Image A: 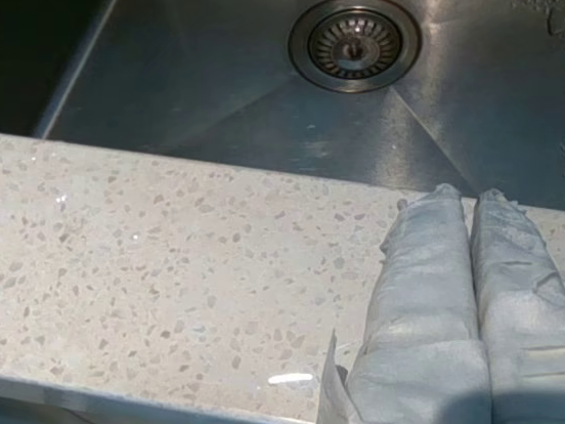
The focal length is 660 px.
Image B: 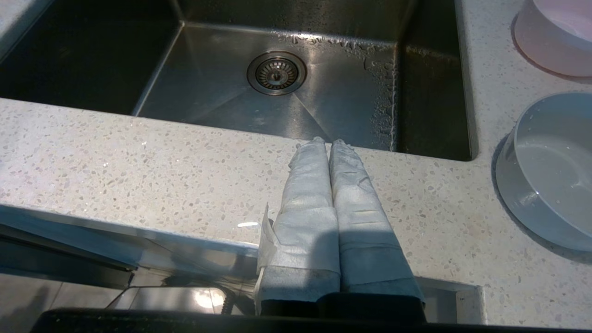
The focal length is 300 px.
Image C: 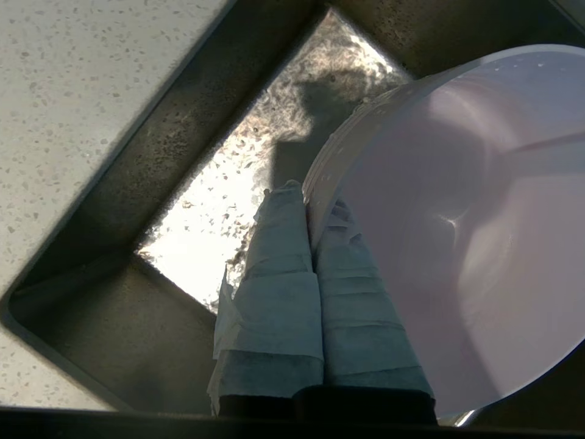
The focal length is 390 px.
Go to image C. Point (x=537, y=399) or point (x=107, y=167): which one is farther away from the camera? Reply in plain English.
Point (x=537, y=399) is further.
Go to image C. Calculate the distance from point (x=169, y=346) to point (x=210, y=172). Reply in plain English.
Close to 193 mm.
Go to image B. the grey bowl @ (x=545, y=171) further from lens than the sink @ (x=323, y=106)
No.
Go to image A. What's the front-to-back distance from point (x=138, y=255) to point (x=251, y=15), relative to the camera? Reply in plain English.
About 368 mm further away.
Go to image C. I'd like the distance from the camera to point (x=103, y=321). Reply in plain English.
Depth: 325 mm.
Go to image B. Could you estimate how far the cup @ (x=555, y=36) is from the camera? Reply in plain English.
264 mm or so.
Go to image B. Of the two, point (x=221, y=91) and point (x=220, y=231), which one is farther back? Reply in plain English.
point (x=221, y=91)
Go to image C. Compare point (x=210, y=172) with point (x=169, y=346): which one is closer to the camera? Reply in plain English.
Point (x=169, y=346), I think.
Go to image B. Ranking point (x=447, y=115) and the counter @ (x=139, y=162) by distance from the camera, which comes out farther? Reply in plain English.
Point (x=447, y=115) lies farther out.
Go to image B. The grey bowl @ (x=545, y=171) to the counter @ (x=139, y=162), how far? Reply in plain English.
approx 324 mm
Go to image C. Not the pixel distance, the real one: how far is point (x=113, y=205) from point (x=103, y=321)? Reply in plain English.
Somewhere around 102 mm.
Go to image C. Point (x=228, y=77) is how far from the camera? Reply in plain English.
Point (x=228, y=77) sits about 335 mm away.
